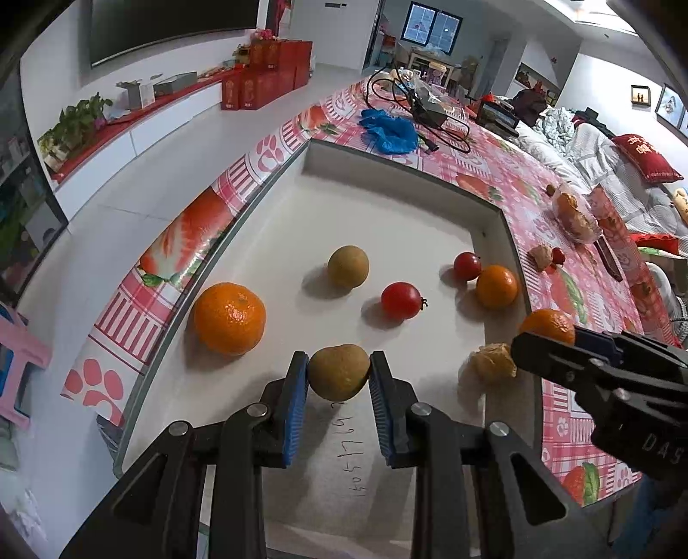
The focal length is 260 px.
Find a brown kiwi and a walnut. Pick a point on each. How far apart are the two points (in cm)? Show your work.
Brown kiwi: pixel (339, 372), depth ≈ 10.4 cm
Walnut: pixel (492, 363), depth ≈ 14.3 cm
Difference in the image plane ≈ 9.9 cm
Depth difference = 14.3 − 10.4 = 3.9 cm
Straight-line distance = √(difference in the image plane² + depth difference²) = √(9.9² + 3.9²) = 10.6 cm
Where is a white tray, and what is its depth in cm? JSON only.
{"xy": [387, 172], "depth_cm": 23.0}
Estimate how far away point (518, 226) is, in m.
0.278
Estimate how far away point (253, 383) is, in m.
0.129
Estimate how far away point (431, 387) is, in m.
0.145
